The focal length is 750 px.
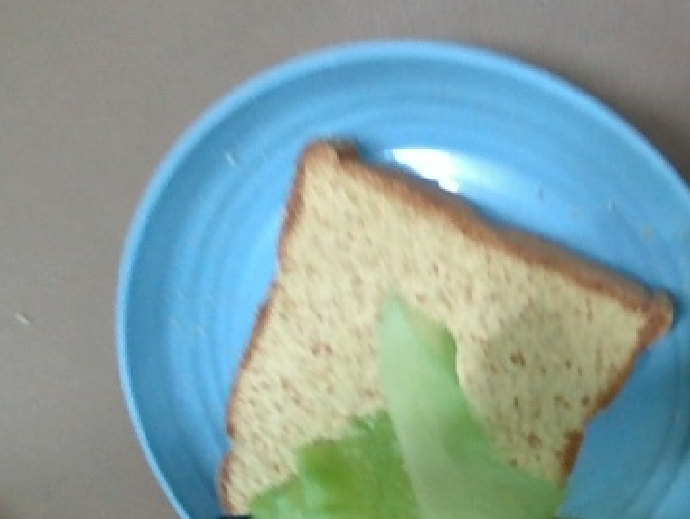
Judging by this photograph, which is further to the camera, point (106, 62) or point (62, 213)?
point (62, 213)

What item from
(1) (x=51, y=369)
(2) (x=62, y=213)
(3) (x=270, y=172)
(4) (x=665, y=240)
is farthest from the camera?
(1) (x=51, y=369)

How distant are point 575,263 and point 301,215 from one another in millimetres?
80

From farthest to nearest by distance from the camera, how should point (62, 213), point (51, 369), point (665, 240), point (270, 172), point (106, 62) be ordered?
point (51, 369) > point (62, 213) > point (106, 62) > point (270, 172) > point (665, 240)

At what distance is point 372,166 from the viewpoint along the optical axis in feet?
0.702

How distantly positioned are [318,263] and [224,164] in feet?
0.141

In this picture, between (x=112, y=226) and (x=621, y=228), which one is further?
(x=112, y=226)

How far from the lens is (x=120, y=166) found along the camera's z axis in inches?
10.67

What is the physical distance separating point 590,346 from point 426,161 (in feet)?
0.232

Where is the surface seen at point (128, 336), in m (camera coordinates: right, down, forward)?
(-0.070, 0.026, 0.256)

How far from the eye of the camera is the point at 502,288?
0.664ft

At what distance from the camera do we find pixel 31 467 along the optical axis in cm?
32.5

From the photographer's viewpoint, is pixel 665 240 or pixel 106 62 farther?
pixel 106 62

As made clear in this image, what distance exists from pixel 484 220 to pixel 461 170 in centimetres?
1.8

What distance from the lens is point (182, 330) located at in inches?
10.20

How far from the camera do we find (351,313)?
222 millimetres

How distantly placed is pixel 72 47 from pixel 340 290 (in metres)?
0.129

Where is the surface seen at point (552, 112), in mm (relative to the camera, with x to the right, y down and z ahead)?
(54, -38, 191)

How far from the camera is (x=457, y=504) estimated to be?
6.77 inches

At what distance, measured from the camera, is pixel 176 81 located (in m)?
0.255

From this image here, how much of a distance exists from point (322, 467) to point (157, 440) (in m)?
0.102

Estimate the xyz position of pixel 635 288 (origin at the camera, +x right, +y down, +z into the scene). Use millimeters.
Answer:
(78, 8, 192)

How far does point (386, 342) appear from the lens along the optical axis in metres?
0.215
